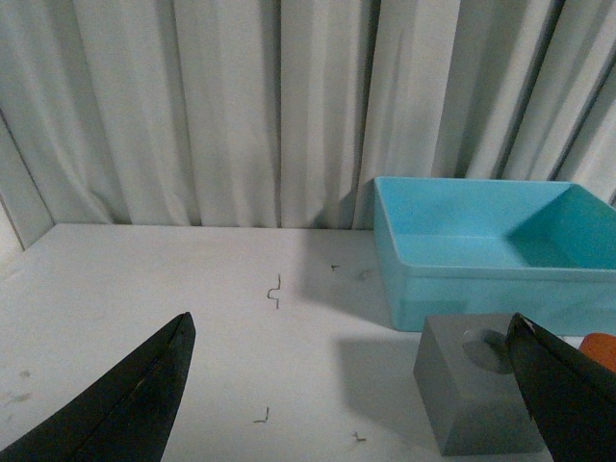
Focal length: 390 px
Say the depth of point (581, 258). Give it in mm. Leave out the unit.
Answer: 568
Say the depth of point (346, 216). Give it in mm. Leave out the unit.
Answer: 643
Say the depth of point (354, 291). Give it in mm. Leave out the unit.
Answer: 521
